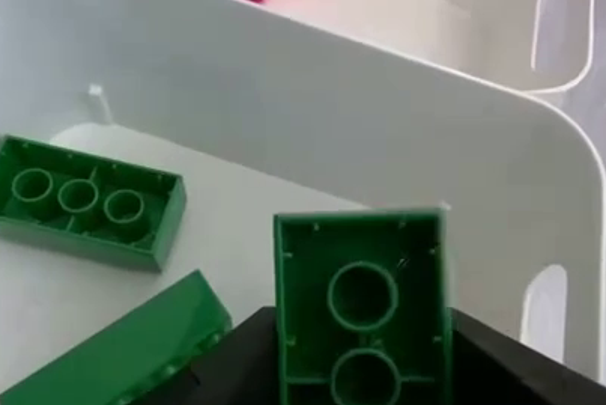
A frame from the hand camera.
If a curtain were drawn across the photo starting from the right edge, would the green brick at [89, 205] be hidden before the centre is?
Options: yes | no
no
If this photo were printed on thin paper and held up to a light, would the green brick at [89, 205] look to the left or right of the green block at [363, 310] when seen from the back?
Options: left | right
right
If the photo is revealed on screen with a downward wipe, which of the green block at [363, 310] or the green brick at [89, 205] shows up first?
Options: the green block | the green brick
the green brick
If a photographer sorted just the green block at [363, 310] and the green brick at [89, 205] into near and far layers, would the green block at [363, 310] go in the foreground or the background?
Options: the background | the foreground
the foreground
